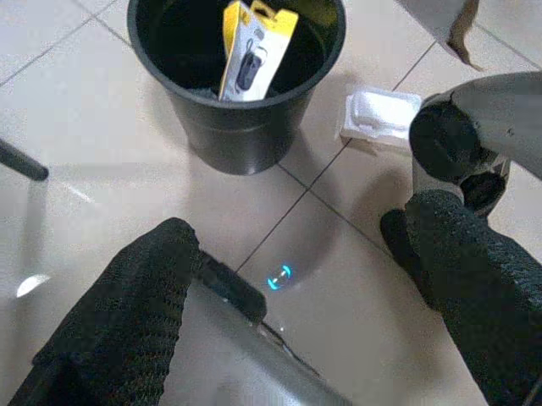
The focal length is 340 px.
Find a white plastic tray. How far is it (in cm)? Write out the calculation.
Position in the image: (380, 114)
Endpoints: (375, 143), (386, 90)
Apparent size = √((386 - 375)² + (143 - 90)²) = 54 px
Physical size ≈ 11.1 cm
Depth = focal length × physical size / apparent size = 340 × 11.1 / 54 = 69.9 cm
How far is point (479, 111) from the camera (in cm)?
30.9
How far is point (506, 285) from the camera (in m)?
0.061
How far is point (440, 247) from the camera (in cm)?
8.2
